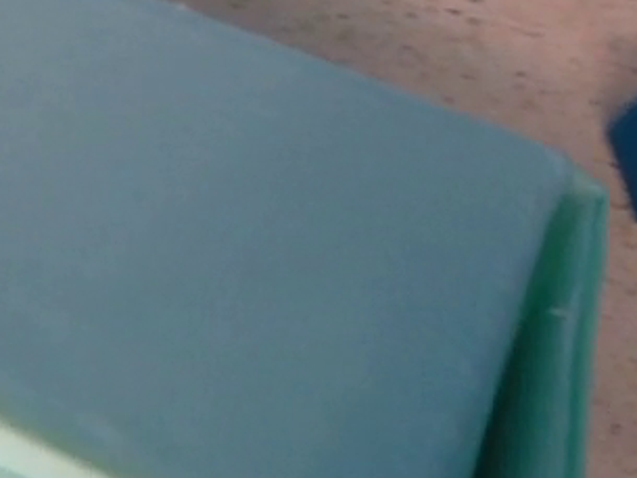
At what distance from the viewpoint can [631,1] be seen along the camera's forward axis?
272 millimetres

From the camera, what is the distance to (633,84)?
10.30 inches

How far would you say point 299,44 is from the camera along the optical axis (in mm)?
253

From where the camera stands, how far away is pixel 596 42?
265mm

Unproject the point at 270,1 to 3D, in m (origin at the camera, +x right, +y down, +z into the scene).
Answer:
(-0.015, -0.073, 0.256)

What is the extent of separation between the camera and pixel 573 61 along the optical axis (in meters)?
0.262

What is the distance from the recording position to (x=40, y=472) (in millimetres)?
198

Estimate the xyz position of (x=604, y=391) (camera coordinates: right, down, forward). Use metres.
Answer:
(0.081, 0.043, 0.227)

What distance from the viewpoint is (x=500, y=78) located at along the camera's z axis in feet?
0.842

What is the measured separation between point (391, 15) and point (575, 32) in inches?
2.39

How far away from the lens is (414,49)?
257 mm

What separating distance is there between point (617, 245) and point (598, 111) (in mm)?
44

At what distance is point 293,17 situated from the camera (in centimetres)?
25.5

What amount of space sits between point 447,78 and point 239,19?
6.6cm

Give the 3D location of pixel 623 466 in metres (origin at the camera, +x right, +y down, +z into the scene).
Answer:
(0.085, 0.063, 0.220)
